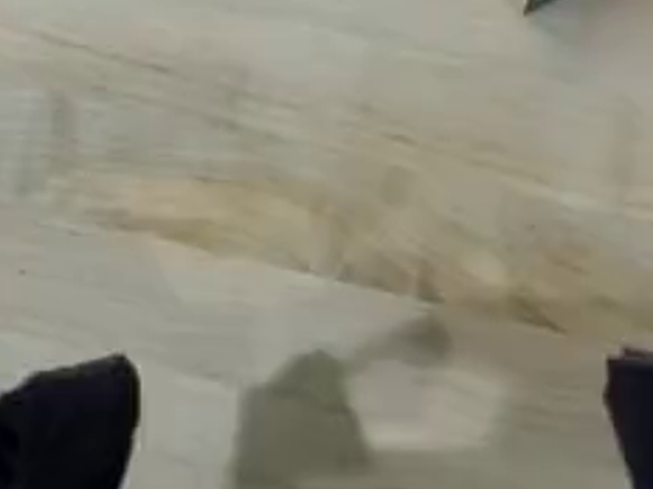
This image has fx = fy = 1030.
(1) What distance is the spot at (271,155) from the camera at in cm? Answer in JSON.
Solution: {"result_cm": 38.4}
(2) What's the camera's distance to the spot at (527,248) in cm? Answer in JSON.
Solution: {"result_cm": 37.3}
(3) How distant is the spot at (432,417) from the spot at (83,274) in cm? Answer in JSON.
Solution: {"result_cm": 13.8}
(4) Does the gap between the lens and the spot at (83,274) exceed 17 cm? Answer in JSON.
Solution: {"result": true}
